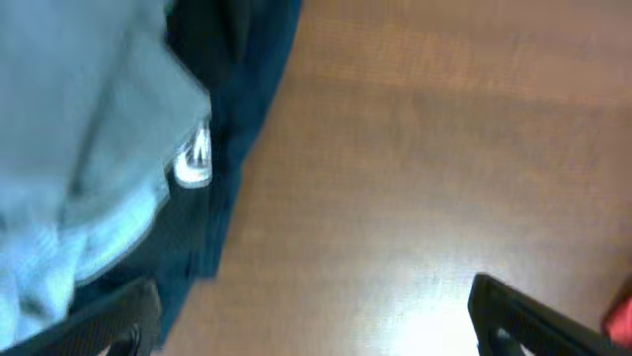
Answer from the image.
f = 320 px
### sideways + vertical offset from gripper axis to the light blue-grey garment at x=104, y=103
6 cm to the left / 5 cm up.

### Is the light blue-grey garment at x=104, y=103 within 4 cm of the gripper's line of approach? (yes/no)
No

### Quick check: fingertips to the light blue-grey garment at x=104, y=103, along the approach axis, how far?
3 cm.

